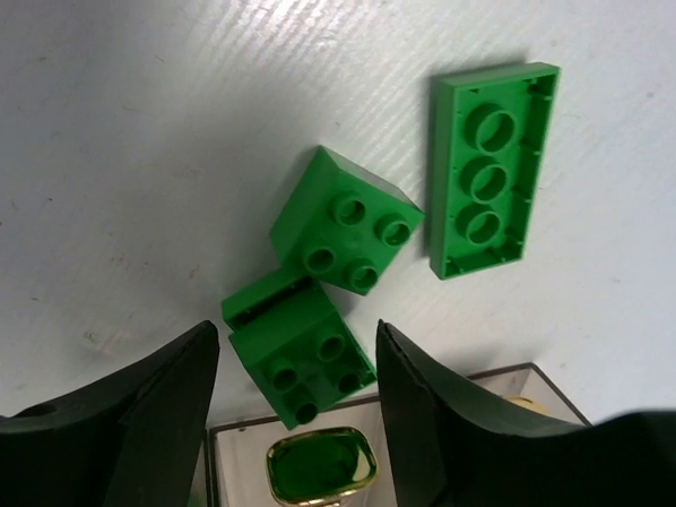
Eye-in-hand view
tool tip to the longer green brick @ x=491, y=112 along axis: 1.2 in
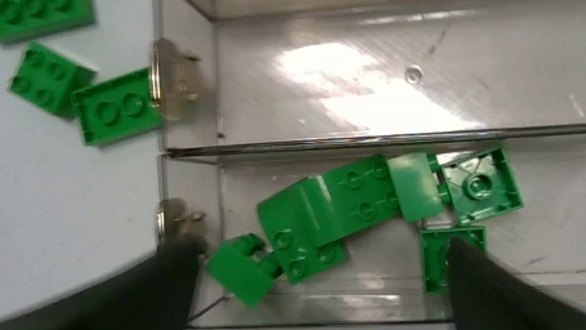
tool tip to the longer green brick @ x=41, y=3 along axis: 7.1 in
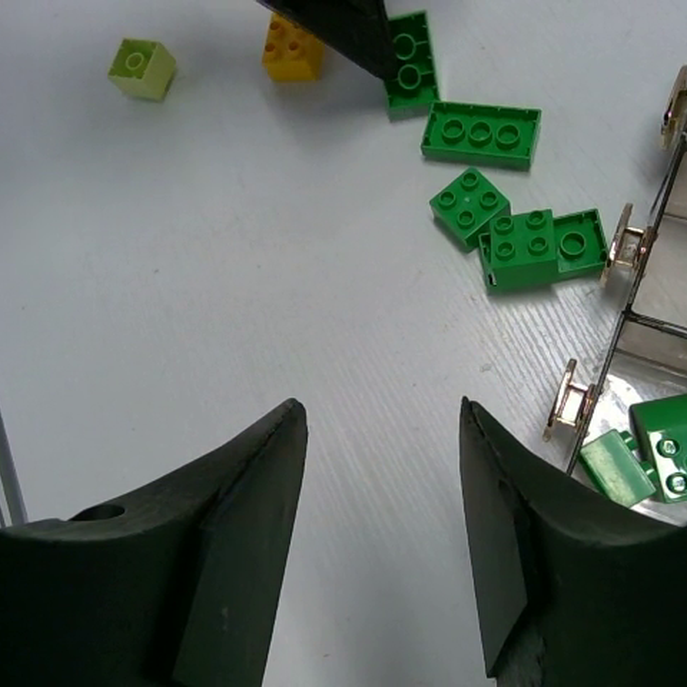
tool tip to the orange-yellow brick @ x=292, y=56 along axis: 11.2 in
